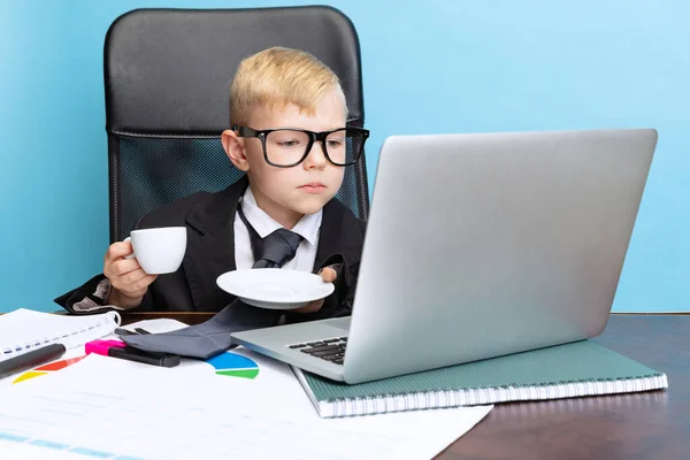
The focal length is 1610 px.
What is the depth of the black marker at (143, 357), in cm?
181.0
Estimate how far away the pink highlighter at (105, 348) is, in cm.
185.4
